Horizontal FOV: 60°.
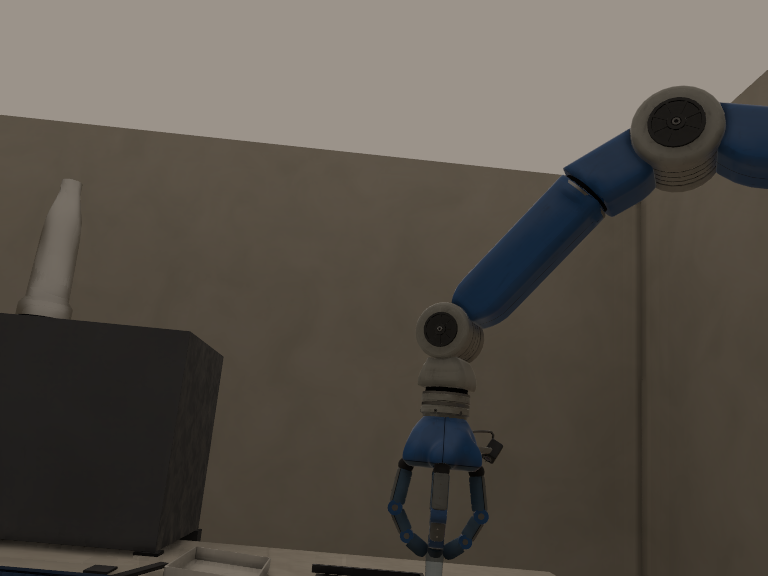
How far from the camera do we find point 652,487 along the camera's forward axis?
3055 millimetres

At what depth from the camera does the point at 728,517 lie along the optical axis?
243.7 centimetres

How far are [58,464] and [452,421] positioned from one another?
4.241 ft

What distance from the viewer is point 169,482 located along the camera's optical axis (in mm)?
1708

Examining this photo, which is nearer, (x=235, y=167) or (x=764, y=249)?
(x=764, y=249)

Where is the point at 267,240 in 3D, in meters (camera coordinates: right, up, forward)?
(-0.582, 0.237, 3.343)

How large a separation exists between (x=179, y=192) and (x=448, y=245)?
1384 mm

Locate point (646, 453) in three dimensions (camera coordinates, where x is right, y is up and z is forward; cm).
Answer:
(123.5, -77.9, 315.0)

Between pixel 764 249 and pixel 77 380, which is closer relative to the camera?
pixel 77 380

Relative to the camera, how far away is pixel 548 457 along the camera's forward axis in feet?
10.41

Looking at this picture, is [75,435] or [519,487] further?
[519,487]

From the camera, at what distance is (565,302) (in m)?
3.36

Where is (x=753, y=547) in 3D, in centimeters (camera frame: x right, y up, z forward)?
(125.5, -88.1, 227.3)

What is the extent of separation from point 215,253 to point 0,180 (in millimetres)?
1139

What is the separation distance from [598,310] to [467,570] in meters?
1.85

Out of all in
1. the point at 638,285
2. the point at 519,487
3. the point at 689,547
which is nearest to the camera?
the point at 689,547

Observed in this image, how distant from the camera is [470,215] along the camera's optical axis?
3.44m

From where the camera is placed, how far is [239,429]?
312.2 centimetres

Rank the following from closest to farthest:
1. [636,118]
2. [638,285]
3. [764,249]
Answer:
1. [636,118]
2. [764,249]
3. [638,285]

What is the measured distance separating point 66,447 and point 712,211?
2519mm

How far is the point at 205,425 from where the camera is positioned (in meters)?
2.07

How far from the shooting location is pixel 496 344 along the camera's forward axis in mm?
3286

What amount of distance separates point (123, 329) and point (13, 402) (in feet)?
1.05
